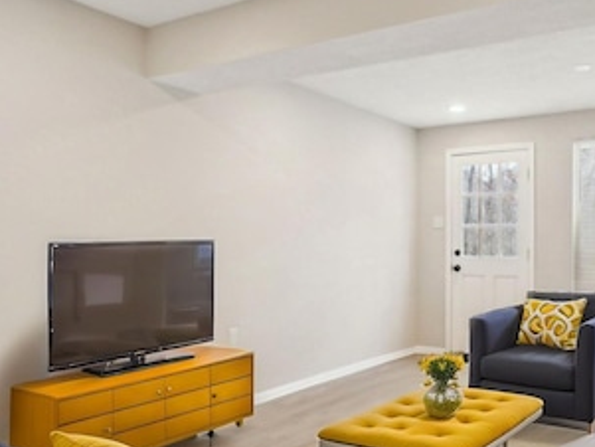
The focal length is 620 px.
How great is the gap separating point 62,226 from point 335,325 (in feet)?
8.34

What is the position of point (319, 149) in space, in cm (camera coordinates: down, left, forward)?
(-63, -22, 543)

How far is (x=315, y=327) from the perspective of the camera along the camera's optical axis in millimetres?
5274

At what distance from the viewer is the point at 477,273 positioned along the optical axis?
6.22 metres

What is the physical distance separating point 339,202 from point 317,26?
8.21ft

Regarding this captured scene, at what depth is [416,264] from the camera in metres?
6.65

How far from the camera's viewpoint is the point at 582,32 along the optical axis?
11.7ft

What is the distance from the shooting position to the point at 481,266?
244 inches

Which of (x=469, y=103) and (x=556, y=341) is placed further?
(x=469, y=103)

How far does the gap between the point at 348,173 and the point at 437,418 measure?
323 cm

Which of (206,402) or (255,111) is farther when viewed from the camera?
(255,111)

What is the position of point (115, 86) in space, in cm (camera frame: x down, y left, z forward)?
(-80, 103, 401)

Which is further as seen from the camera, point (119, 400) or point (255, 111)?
point (255, 111)

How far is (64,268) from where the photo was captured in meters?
3.43

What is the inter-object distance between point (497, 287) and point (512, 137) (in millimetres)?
1548

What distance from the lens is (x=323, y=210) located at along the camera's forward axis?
5441 mm

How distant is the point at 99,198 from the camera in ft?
12.8

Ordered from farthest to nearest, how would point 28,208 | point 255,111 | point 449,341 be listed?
point 449,341 > point 255,111 > point 28,208

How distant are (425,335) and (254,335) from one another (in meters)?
2.52

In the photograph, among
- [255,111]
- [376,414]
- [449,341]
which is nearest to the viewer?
[376,414]

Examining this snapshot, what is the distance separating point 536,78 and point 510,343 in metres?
2.06

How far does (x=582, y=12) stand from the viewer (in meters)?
2.63

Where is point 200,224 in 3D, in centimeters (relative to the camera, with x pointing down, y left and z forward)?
(2, 62, 443)
